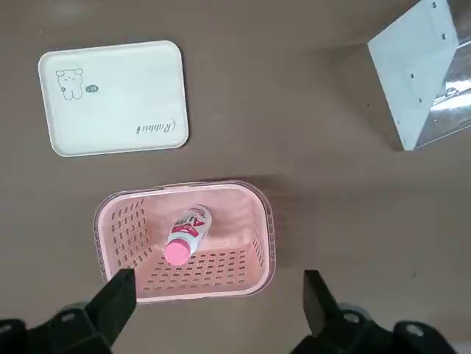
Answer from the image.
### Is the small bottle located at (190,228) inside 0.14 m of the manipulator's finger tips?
No

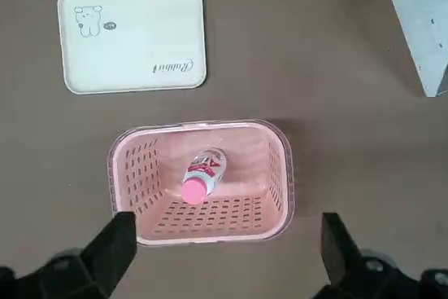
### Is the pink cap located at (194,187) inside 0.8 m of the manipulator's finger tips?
Yes

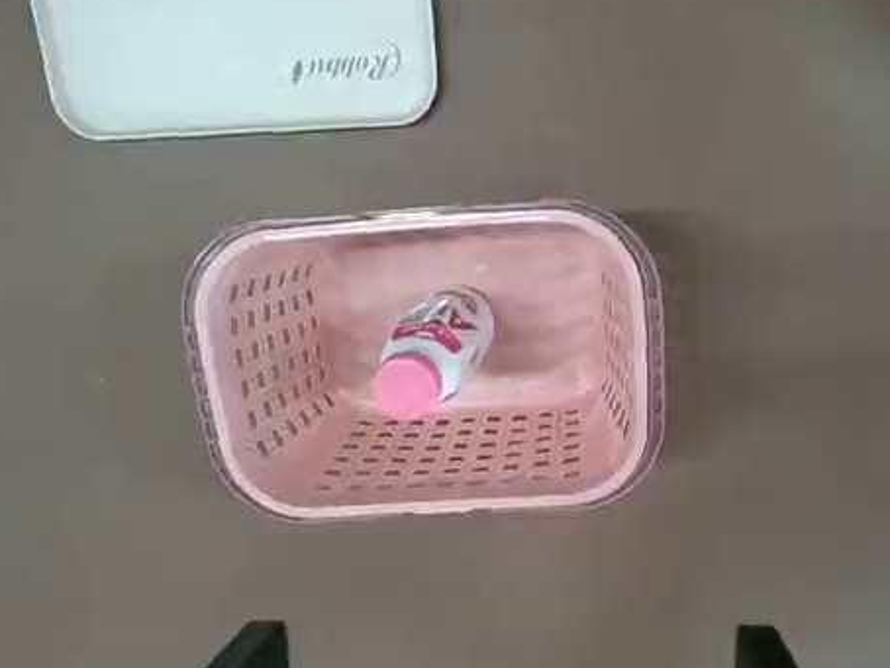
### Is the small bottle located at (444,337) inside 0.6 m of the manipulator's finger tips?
Yes

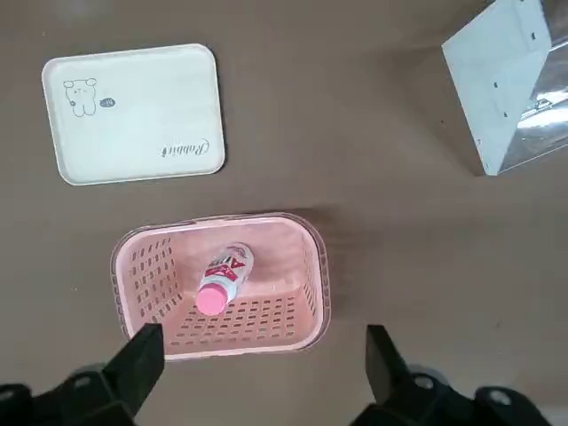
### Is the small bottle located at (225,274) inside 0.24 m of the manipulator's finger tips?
No

